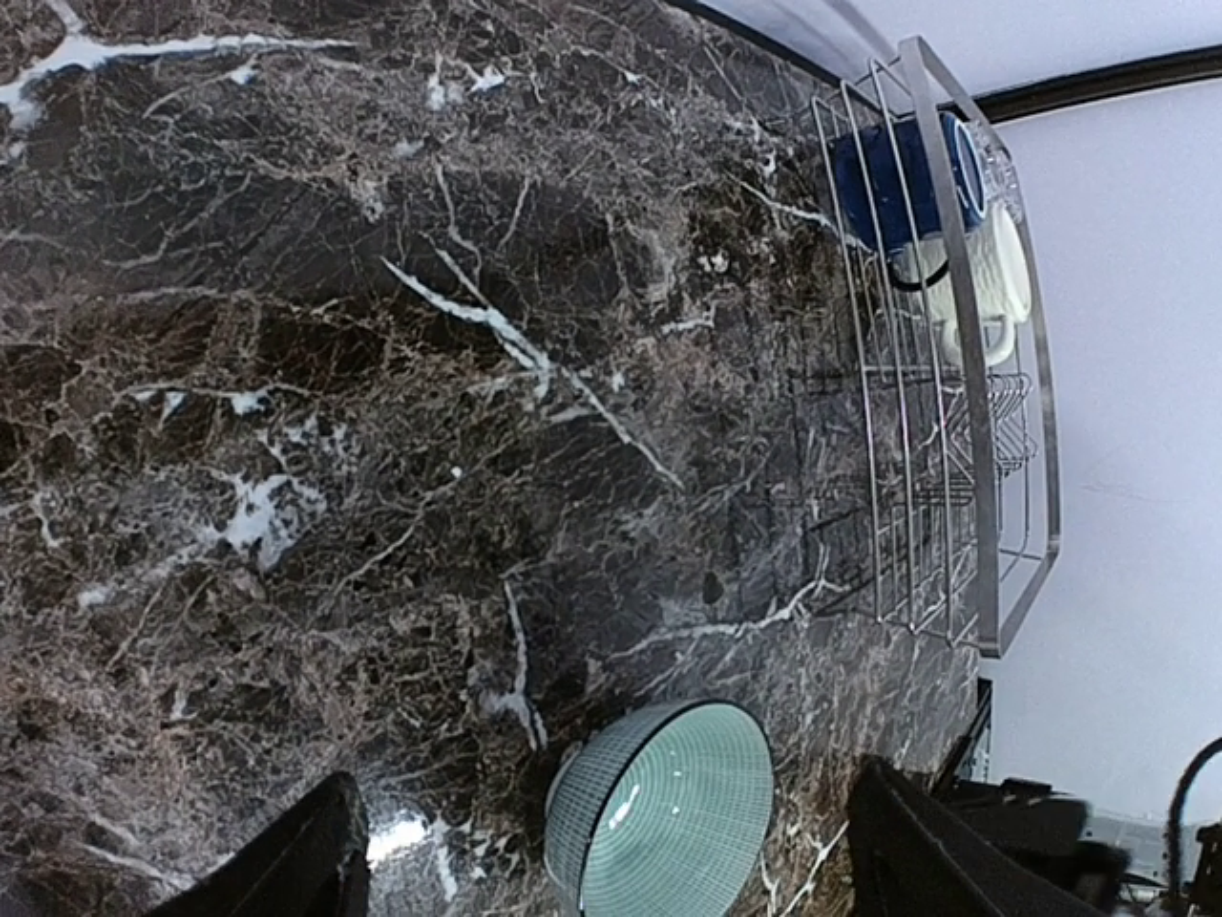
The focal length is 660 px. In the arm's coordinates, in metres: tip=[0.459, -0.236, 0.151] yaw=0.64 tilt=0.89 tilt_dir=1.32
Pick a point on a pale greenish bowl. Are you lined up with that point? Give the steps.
Pale greenish bowl: at (659, 812)
Where the gripper would land, going straight down: (318, 665)
Error right in the image ~ 0.138 m
Error up in the image ~ -0.084 m
Image right, in the arm's axes = (cos(yaw), sin(yaw)) = (cos(0.64), sin(0.64)) = (0.802, 0.597)
Image up, in the arm's axes = (-sin(yaw), cos(yaw)) = (-0.597, 0.802)
Move = error right * image right + error up * image up = 0.138 * (0.802, 0.597) + (-0.084) * (-0.597, 0.802) = (0.161, 0.015) m
Goal = tip + move = (0.459, -0.236) + (0.161, 0.015) = (0.620, -0.221) m
Distance to move = sqrt(0.161**2 + 0.015**2) = 0.162 m
Lined up (within 0.02 m)? 0.162 >= 0.02, so no
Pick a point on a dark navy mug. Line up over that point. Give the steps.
Dark navy mug: at (884, 172)
Where the gripper would land, going straight down: (318, 665)
Error right in the image ~ 0.309 m
Error up in the image ~ 0.262 m
Image right, in the arm's axes = (cos(yaw), sin(yaw)) = (cos(0.64), sin(0.64)) = (0.802, 0.597)
Image up, in the arm's axes = (-sin(yaw), cos(yaw)) = (-0.597, 0.802)
Move = error right * image right + error up * image up = 0.309 * (0.802, 0.597) + 0.262 * (-0.597, 0.802) = (0.091, 0.395) m
Goal = tip + move = (0.459, -0.236) + (0.091, 0.395) = (0.550, 0.159) m
Distance to move = sqrt(0.091**2 + 0.395**2) = 0.405 m
Lined up before the move (within 0.02 m)? 0.405 >= 0.02, so no
